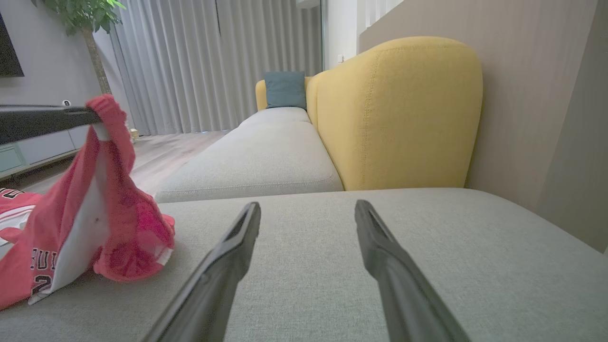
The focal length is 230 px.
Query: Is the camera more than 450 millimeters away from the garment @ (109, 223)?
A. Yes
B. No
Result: B. No
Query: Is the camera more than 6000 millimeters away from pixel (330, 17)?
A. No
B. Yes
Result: A. No
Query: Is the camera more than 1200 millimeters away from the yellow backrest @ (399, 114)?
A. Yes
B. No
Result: B. No
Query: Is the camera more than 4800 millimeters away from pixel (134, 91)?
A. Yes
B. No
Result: B. No
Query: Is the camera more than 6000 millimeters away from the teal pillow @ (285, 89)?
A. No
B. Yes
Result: A. No
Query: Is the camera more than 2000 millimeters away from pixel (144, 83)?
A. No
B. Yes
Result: B. Yes
